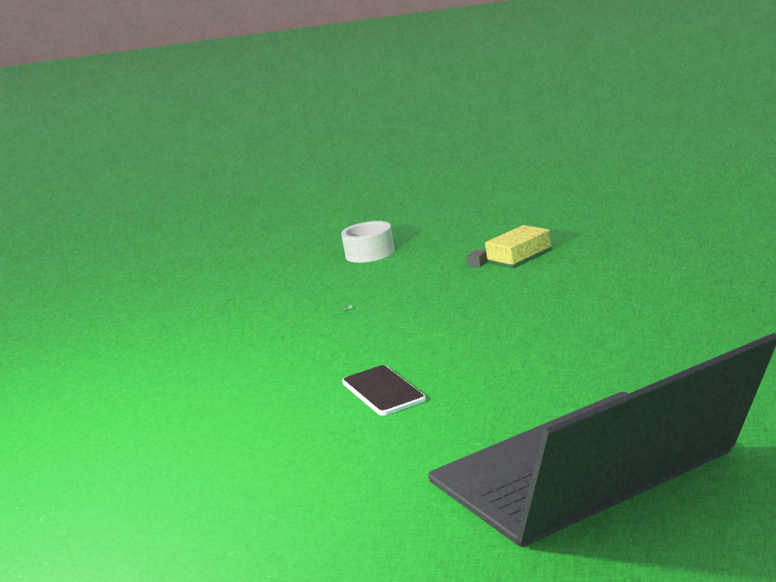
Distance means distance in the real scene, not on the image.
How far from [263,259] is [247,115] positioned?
55.82 inches

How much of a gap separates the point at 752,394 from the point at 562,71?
2340 mm

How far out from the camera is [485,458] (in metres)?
1.545

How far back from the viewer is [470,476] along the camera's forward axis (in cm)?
151.0

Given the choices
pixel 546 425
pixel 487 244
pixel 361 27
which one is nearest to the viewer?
pixel 546 425

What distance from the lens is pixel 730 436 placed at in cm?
146.0

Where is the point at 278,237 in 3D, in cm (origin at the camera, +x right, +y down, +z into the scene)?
(-22.2, -10.9, 258.5)

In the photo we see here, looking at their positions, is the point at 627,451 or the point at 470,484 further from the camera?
the point at 470,484

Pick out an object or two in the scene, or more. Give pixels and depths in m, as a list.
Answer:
- block (477,259): 2.215 m

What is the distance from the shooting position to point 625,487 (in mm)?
1407

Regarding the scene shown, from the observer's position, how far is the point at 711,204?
2326mm

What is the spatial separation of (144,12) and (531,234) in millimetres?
3661

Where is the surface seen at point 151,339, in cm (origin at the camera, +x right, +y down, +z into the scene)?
(-39.8, 8.2, 215.3)

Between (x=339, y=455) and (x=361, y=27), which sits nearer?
(x=339, y=455)

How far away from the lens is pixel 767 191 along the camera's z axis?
234.2 cm

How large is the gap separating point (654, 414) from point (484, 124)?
195.1 cm

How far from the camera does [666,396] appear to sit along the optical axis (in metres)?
1.312

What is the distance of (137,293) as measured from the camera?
7.876 feet
